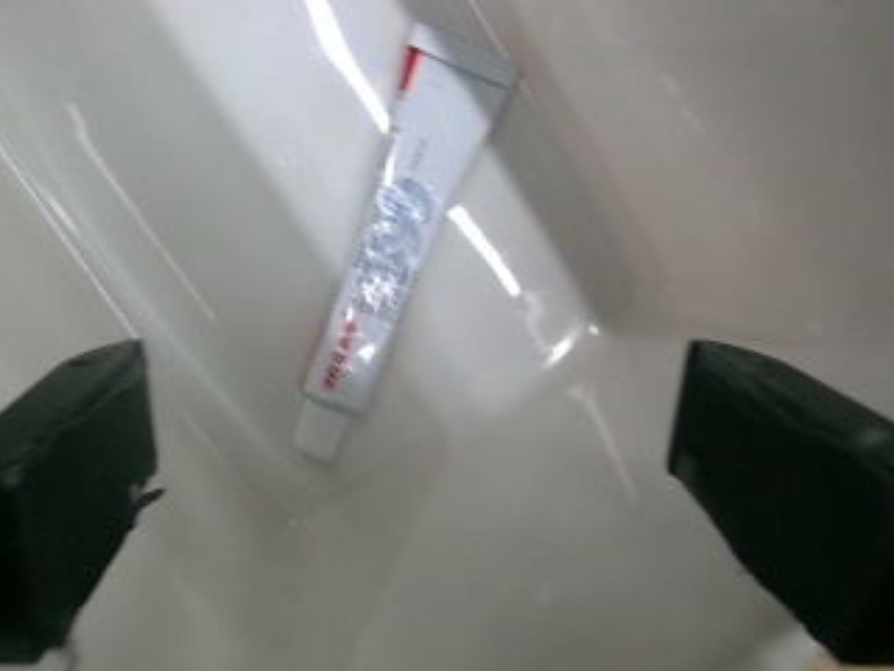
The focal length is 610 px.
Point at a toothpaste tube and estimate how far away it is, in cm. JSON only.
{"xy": [386, 253], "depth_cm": 19.9}
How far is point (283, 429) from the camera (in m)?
0.21
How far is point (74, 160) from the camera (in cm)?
19.2
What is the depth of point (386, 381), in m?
0.20
